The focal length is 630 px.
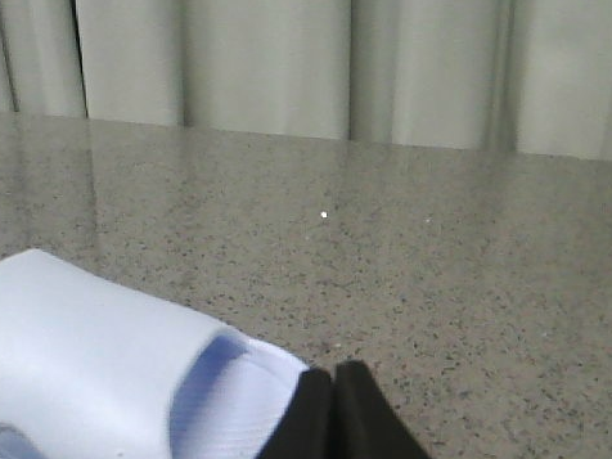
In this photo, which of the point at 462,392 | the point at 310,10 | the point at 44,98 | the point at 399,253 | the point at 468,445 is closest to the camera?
the point at 468,445

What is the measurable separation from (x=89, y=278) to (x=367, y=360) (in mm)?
123

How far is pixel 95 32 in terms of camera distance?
61.4 centimetres

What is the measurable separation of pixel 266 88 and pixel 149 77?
11.3 centimetres

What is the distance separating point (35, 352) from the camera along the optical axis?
19.1 cm

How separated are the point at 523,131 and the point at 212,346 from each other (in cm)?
46.4

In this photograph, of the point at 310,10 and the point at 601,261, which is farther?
the point at 310,10

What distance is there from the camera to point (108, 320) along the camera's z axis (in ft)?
0.698

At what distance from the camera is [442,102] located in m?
0.600

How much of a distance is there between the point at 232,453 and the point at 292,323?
0.110 m

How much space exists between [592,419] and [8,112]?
60.7cm

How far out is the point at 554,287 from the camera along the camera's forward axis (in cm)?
35.3

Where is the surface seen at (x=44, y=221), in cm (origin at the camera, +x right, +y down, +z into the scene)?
(-16.4, -0.5, 40.7)

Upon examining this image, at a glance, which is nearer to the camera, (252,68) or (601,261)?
(601,261)

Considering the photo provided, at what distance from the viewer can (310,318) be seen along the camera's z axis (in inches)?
12.29

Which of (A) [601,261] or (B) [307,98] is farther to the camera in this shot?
(B) [307,98]

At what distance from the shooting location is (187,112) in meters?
0.644

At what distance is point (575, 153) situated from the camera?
598 mm

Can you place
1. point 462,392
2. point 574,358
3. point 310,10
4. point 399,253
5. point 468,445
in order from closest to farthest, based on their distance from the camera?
point 468,445
point 462,392
point 574,358
point 399,253
point 310,10

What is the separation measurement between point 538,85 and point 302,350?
1.358 ft

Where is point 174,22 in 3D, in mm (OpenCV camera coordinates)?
(-124, -195, 606)

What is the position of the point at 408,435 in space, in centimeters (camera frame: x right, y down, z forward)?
(1.4, 2.8, 8.6)

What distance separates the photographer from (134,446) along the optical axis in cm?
18.0
